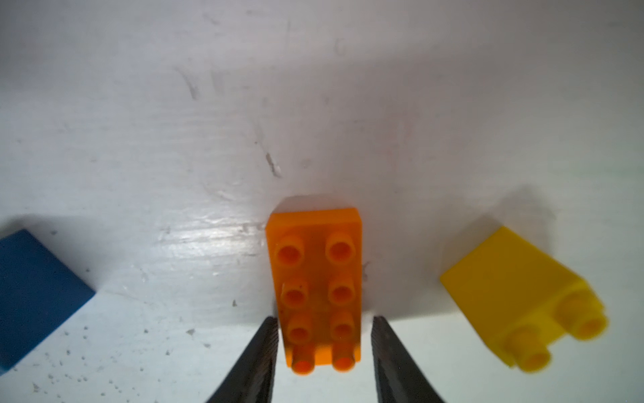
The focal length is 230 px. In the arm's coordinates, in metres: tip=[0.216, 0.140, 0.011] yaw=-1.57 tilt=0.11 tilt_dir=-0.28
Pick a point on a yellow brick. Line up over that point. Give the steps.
Yellow brick: at (515, 297)
Where the gripper would land: (323, 328)
Offset right in the image ≈ 0.060 m
Offset up in the image ≈ 0.029 m
Image right, in the arm's axes = (cos(yaw), sin(yaw)) = (cos(-1.57), sin(-1.57)) = (0.001, -1.000)
Image up, in the arm's axes = (-sin(yaw), cos(yaw)) = (1.000, 0.001)
Move = offset right · image right + offset up · image up = 0.060 · (0.001, -1.000) + 0.029 · (1.000, 0.001) = (0.029, -0.060) m
Target = tip + move = (0.216, 0.140) + (0.029, -0.060) = (0.245, 0.080) m
Distance to move = √(0.029² + (-0.060)²) = 0.067 m
Lined up to begin with (within 0.02 m)? 0.067 ≥ 0.02, so no
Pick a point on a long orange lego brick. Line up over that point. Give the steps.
Long orange lego brick: at (315, 279)
Where the gripper would land: (323, 328)
Offset right in the image ≈ -0.003 m
Offset up in the image ≈ 0.029 m
Image right, in the arm's axes = (cos(yaw), sin(yaw)) = (cos(-1.57), sin(-1.57)) = (0.001, -1.000)
Image up, in the arm's axes = (-sin(yaw), cos(yaw)) = (1.000, 0.001)
Move = offset right · image right + offset up · image up = -0.003 · (0.001, -1.000) + 0.029 · (1.000, 0.001) = (0.029, 0.003) m
Target = tip + move = (0.216, 0.140) + (0.029, 0.003) = (0.245, 0.143) m
Distance to move = √(0.029² + 0.003²) = 0.029 m
Lined up to begin with (within 0.02 m)? 0.029 ≥ 0.02, so no
